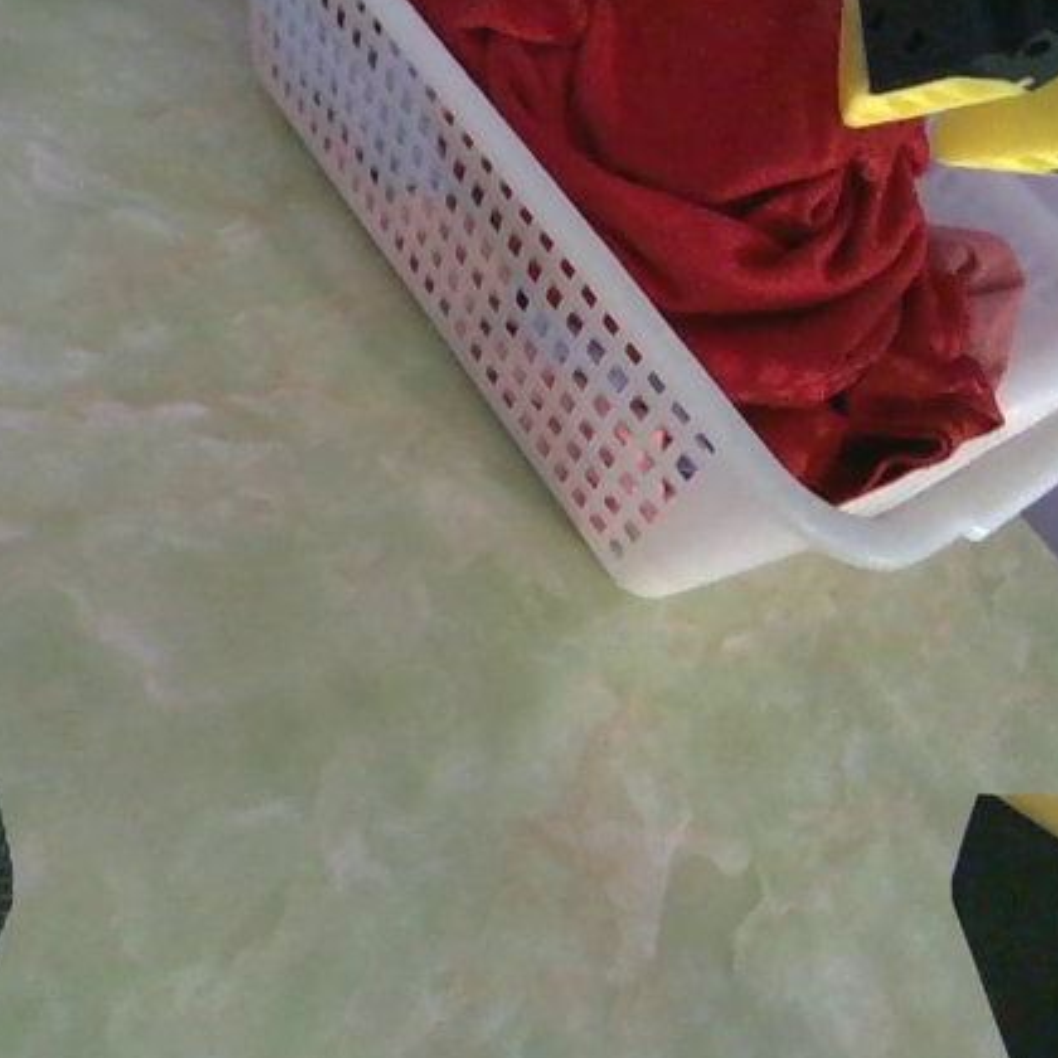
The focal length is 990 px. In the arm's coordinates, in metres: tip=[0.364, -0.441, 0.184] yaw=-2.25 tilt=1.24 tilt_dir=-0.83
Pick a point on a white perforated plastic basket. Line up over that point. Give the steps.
White perforated plastic basket: at (492, 270)
Spot straight below the gripper: (168, 1053)
Offset right in the image ≈ 0.044 m
Offset up in the image ≈ 0.207 m
Image right, in the arm's axes = (cos(yaw), sin(yaw)) = (cos(-2.25), sin(-2.25)) = (-0.628, -0.778)
Image up, in the arm's axes = (-sin(yaw), cos(yaw)) = (0.778, -0.628)
Move = offset right * image right + offset up * image up = 0.044 * (-0.628, -0.778) + 0.207 * (0.778, -0.628) = (0.133, -0.164) m
New position = tip + move = (0.364, -0.441) + (0.133, -0.164) = (0.497, -0.605) m
Distance to move = sqrt(0.133^2 + (-0.164)^2) = 0.211 m
Lined up before moving (within 0.02 m)? 0.211 >= 0.02, so no
